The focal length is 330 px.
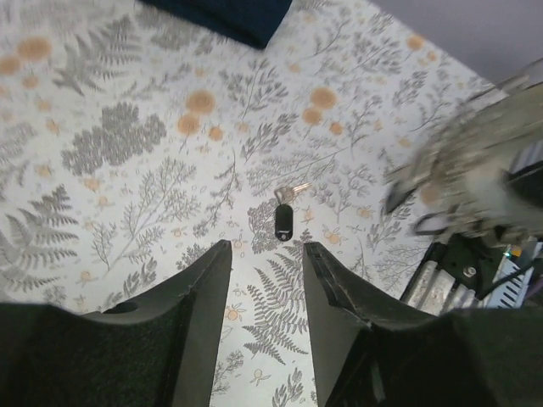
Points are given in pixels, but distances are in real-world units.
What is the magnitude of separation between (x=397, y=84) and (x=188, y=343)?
21.86 inches

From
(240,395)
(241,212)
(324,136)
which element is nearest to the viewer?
(240,395)

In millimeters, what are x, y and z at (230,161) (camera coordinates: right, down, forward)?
(-57, -61, 434)

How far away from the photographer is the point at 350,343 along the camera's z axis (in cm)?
7.1

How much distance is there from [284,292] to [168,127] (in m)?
0.261

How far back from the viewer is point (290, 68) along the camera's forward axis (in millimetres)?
508

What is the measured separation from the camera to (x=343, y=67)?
1.729 feet

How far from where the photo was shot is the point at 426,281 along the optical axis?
1.376 ft

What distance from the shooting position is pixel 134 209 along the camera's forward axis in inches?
15.42

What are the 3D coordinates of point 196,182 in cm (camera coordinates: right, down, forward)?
(-9.7, -3.2, 41.7)

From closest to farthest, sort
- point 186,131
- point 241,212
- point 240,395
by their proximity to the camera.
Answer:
point 240,395 < point 241,212 < point 186,131

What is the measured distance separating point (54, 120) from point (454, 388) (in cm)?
49.9

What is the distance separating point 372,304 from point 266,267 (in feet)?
1.048

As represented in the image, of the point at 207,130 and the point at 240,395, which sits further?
the point at 207,130

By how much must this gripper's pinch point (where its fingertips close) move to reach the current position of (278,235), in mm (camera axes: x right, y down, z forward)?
(10, 15, 259)

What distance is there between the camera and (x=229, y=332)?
0.361 meters

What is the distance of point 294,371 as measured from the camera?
35.7 centimetres

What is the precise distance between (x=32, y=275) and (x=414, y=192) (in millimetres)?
479

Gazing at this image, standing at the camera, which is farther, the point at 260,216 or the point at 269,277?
the point at 260,216

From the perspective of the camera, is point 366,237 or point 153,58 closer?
point 366,237

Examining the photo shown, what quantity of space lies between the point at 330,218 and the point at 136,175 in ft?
0.823

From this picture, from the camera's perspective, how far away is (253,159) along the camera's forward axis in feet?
1.447

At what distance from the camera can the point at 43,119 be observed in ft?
1.355

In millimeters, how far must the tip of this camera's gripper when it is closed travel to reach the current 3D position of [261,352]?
252

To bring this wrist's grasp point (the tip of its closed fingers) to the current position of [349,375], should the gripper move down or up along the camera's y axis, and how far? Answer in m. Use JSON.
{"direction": "down", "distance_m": 0.019}

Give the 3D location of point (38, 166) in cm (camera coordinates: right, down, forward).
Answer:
(-28.2, -5.0, 39.1)

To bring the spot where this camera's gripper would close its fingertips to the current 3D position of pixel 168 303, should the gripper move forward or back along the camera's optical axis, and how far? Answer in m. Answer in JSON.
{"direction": "back", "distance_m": 0.071}
